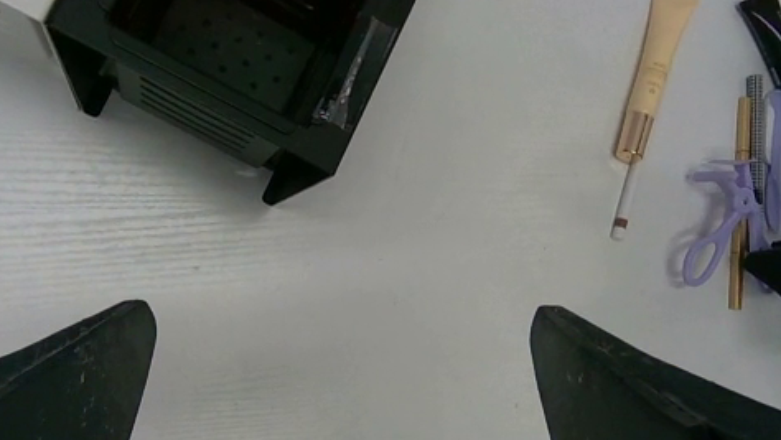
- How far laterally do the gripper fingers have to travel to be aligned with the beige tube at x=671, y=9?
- right by 210 millimetres
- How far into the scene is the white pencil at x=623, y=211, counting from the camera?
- roughly 419 millimetres
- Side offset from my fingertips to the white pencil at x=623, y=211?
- right by 173 millimetres
